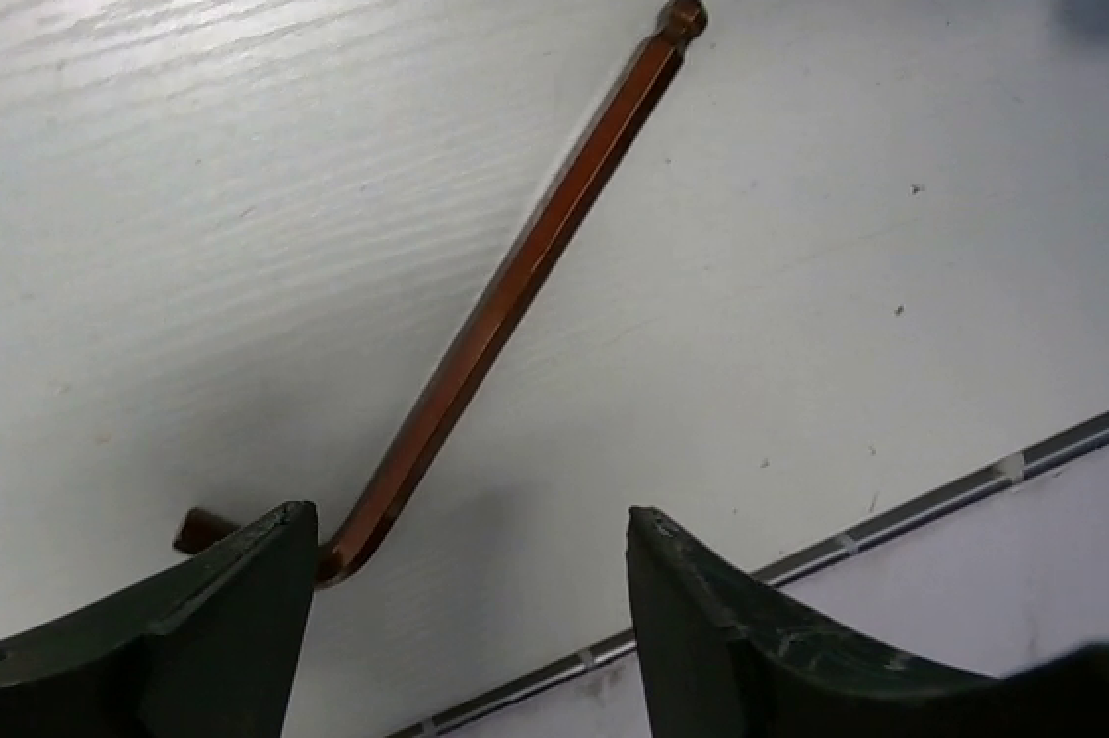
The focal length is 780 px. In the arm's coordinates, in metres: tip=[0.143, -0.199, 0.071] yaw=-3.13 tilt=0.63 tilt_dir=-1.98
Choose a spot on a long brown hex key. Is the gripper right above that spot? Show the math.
Long brown hex key: at (654, 68)
Going straight down, the gripper lands at: (414, 435)
Offset right in the picture ≈ 0.059 m
Offset up in the picture ≈ 0.088 m
Picture right, in the arm's axes = (cos(yaw), sin(yaw)) = (cos(-3.13), sin(-3.13)) = (-1.000, -0.012)
Picture up, in the arm's axes = (-sin(yaw), cos(yaw)) = (0.012, -1.000)
Move = offset right · picture right + offset up · picture up = 0.059 · (-1.000, -0.012) + 0.088 · (0.012, -1.000) = (-0.058, -0.089) m
New position = tip + move = (0.143, -0.199) + (-0.058, -0.089) = (0.085, -0.288) m
Distance to move = √((-0.058)² + (-0.089)²) = 0.106 m
Lined up (within 0.02 m)? 0.106 ≥ 0.02, so no
